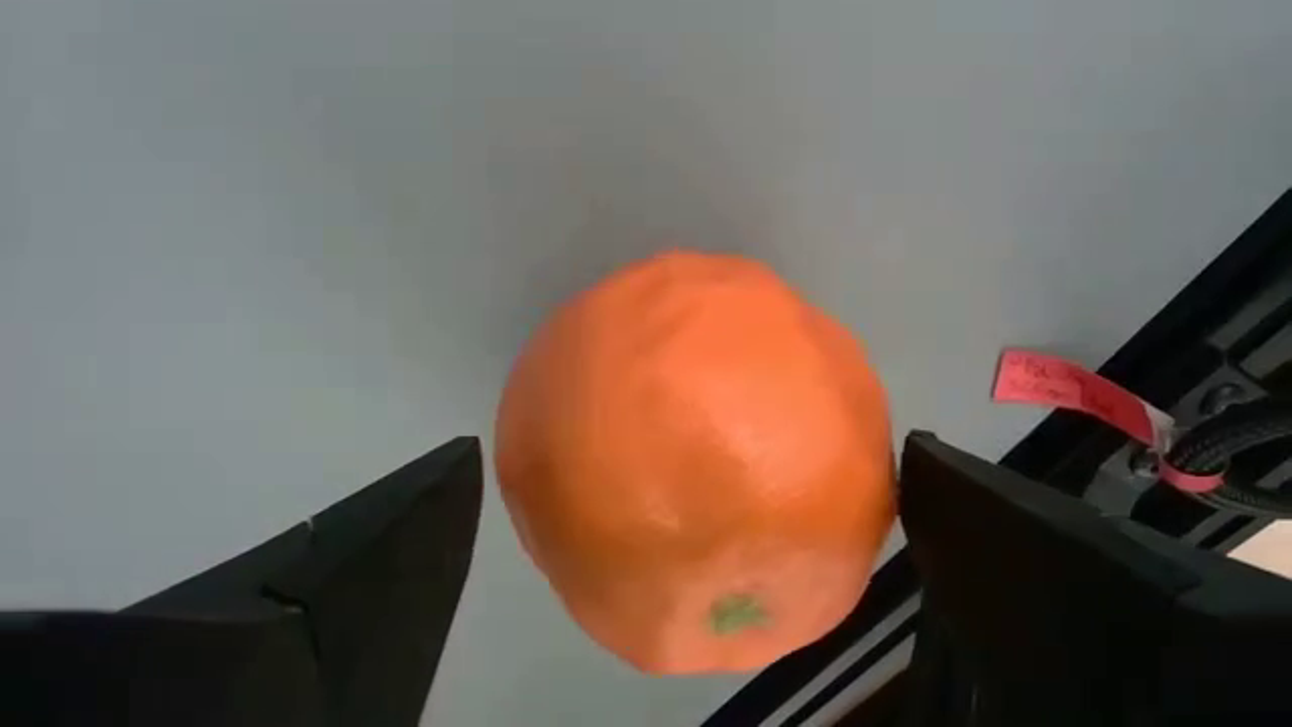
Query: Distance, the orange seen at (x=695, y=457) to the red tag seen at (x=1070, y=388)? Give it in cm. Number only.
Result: 12.6
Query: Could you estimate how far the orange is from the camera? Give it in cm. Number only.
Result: 8.3
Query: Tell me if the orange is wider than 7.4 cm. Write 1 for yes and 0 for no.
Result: 0
